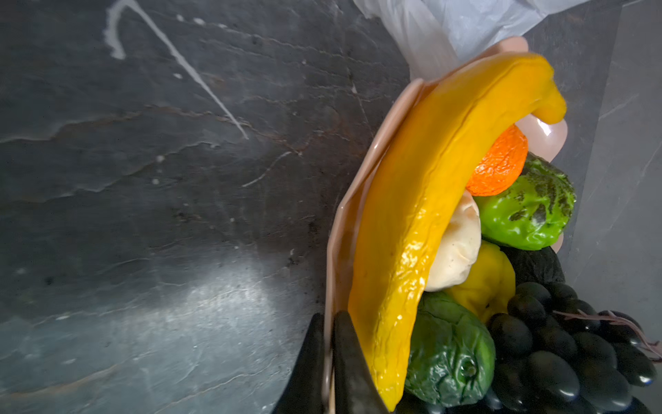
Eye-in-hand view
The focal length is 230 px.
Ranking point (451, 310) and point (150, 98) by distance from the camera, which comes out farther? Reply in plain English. Farther: point (451, 310)
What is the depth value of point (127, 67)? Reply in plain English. Somewhere near 9.5 centimeters.
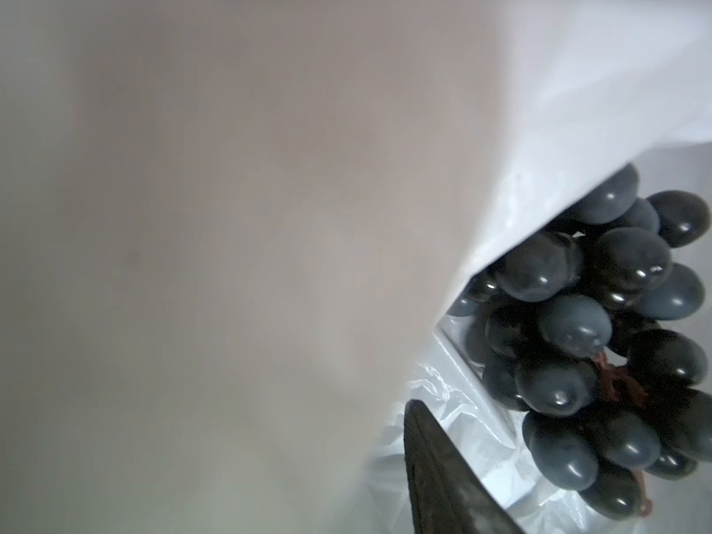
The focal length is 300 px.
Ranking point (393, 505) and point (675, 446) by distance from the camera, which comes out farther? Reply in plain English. Farther: point (393, 505)
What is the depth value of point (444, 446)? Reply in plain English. Somewhere near 7.5 centimeters.
